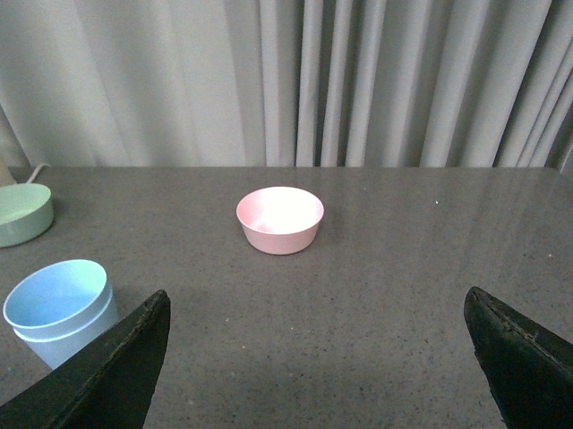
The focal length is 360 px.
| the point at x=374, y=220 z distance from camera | 55 cm |
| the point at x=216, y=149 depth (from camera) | 71 cm |
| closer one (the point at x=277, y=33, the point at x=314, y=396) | the point at x=314, y=396 |
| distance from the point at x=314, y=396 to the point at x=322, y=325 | 8 cm |
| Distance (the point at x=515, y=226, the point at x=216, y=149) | 54 cm |
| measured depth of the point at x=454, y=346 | 36 cm |
